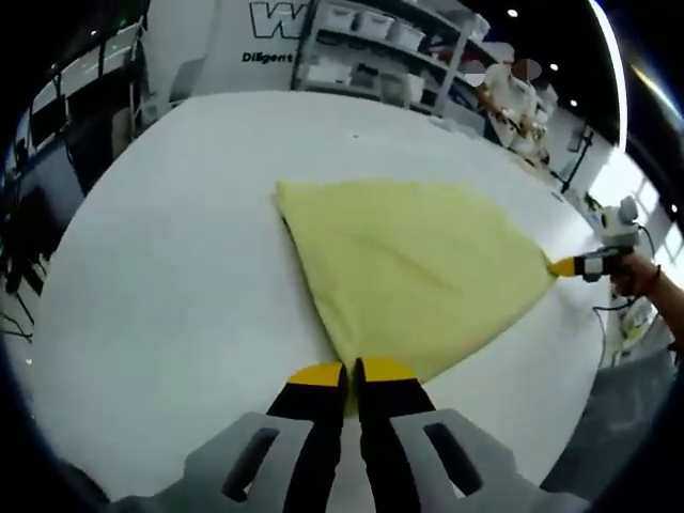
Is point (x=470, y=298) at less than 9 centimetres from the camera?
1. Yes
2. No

2. No

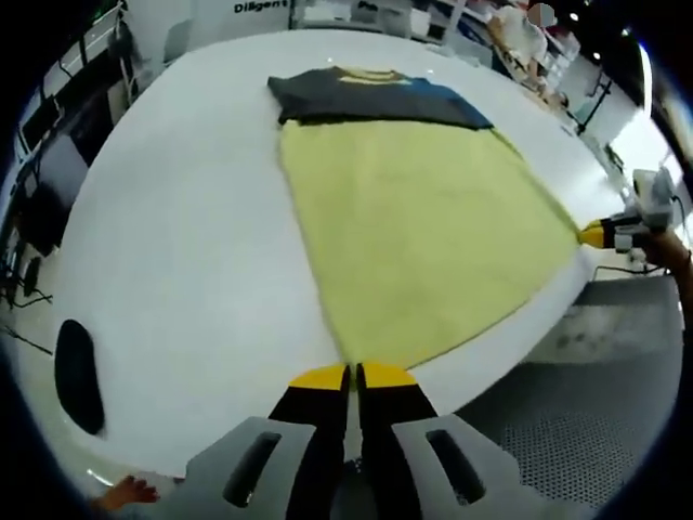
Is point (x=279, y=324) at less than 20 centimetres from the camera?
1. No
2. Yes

2. Yes

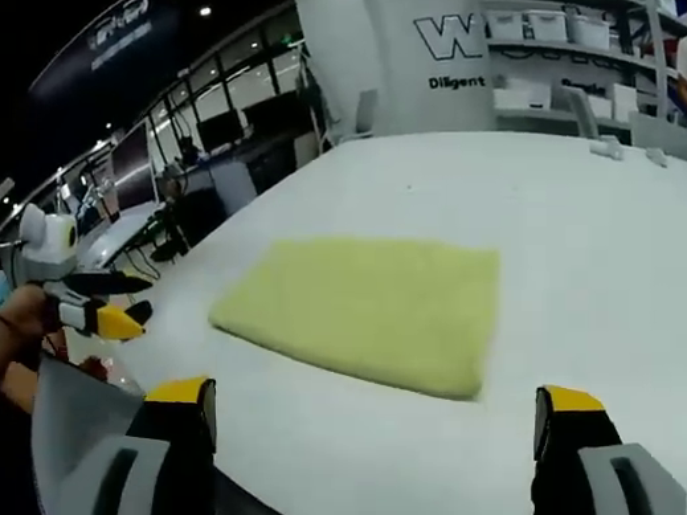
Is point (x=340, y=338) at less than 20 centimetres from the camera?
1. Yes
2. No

2. No

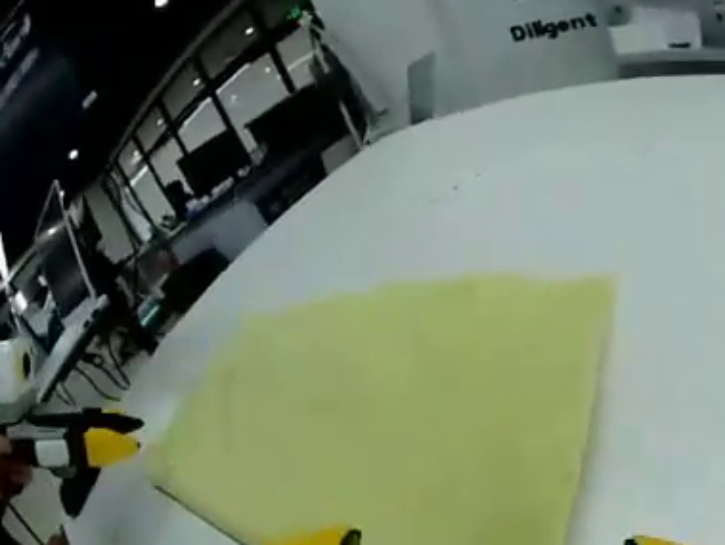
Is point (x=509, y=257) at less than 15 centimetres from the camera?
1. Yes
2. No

2. No

